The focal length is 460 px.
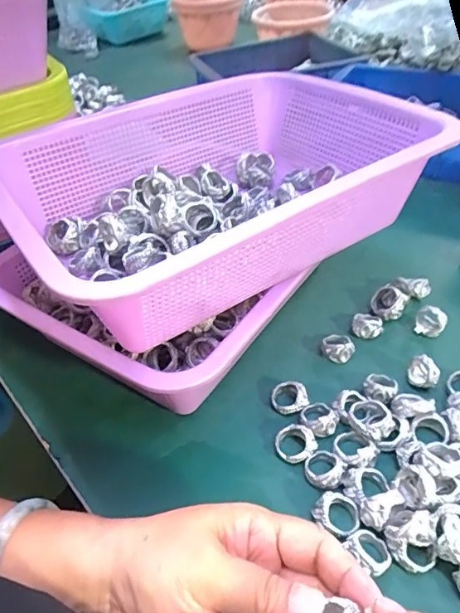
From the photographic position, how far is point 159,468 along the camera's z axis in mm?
321

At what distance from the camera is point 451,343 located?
15.97 inches

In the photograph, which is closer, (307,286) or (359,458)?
(359,458)

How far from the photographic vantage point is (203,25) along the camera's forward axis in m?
1.022

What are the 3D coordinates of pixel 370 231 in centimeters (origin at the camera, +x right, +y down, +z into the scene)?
(10.7, -5.7, 36.4)

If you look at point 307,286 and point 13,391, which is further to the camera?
point 307,286

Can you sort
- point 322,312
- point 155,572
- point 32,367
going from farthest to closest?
point 322,312
point 32,367
point 155,572

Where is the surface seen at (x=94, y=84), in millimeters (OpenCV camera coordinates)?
(-255, -414, 882)

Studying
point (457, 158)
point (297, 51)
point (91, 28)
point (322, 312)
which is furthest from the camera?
point (91, 28)

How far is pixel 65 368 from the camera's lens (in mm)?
387

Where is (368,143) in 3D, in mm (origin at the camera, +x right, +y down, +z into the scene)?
(115, -136, 404)

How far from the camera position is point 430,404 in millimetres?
329

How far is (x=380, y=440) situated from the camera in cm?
32.1

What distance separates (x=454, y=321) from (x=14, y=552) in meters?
0.386

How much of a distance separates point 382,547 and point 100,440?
0.662 feet

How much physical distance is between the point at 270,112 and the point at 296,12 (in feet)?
2.247

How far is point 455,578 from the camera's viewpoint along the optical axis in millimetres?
257

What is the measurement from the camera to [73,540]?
8.55 inches

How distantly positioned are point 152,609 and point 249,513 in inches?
2.44

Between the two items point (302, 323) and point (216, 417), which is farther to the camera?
point (302, 323)

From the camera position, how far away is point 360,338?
0.411m

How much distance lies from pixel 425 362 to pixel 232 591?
238 millimetres

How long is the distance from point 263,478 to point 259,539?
0.100 m
